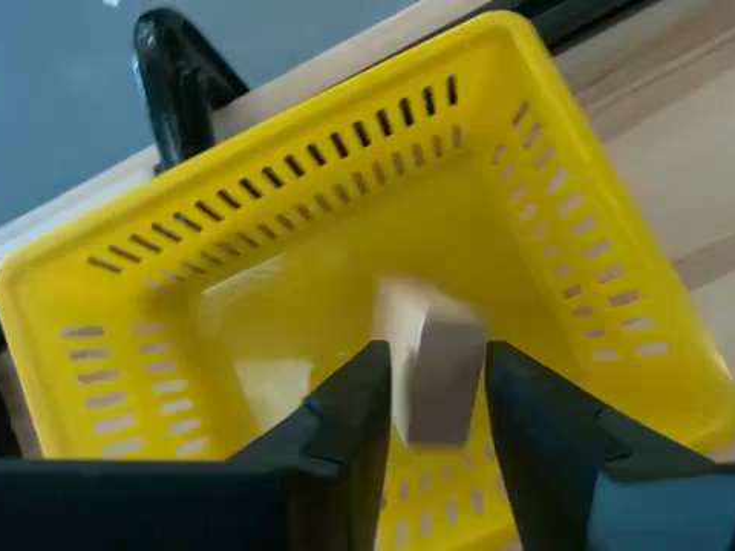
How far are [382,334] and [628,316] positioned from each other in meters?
0.069

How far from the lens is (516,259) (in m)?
0.166

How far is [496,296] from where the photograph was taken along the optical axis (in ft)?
0.546

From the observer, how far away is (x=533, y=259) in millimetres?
163

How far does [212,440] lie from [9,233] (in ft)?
0.378

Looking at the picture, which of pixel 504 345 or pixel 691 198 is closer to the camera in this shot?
pixel 504 345

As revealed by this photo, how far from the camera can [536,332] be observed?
16.2 cm

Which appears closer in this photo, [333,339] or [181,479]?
[181,479]

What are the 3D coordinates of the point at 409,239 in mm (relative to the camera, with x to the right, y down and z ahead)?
(15, -13, 174)

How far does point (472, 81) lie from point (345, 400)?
0.332 ft

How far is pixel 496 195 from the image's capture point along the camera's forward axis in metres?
0.168

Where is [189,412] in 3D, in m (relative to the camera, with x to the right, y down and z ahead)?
(-0.060, 0.047, 0.172)

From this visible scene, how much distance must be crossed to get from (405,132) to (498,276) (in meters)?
0.058

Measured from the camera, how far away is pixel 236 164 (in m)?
0.133

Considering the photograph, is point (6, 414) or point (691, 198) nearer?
point (691, 198)

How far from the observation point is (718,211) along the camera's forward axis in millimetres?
159

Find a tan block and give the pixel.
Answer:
[440,372]

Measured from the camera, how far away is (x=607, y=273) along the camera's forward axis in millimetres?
125
